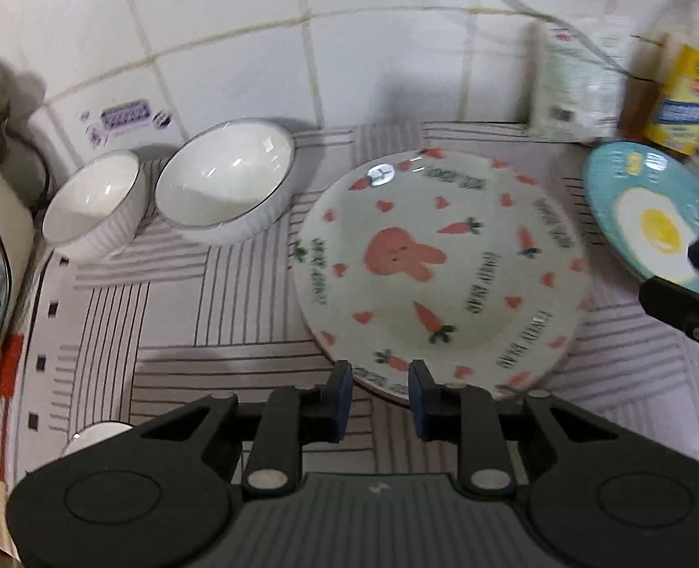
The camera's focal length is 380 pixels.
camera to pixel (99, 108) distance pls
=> It's roughly 31.5 cm from the lens.
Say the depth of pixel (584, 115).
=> The camera is 29.5 cm from pixel (584, 115).
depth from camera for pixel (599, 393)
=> It's roughly 22.0 cm from the lens.
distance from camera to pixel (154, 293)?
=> Looks like 29.5 cm.
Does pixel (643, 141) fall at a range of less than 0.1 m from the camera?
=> No.
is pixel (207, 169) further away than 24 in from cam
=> No.
